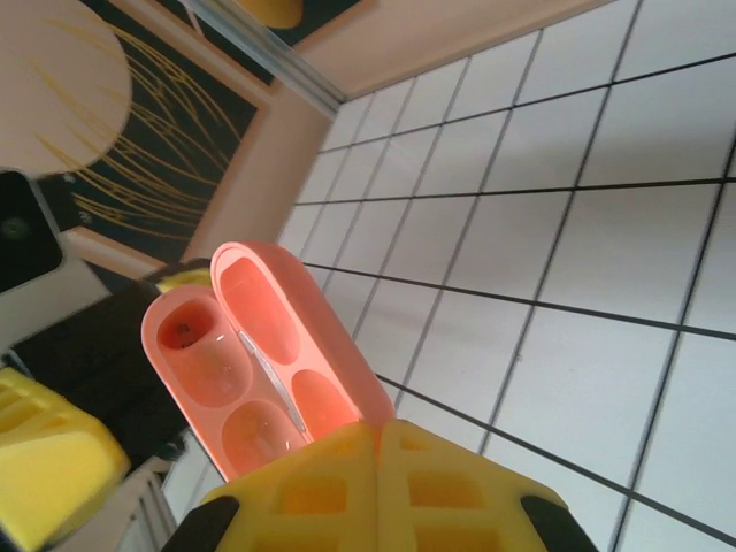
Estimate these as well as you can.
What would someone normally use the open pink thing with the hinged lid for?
Storing small items
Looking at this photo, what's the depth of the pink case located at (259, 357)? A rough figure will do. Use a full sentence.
The pink case located at (259, 357) has a depth from the camera of 11 centimeters.
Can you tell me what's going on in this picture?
Yellow gripper fingers are at an open pink case with rounded hollows inside, in front of a white tiled surface with dark grid lines.
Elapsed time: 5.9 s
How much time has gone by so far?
5.9 seconds
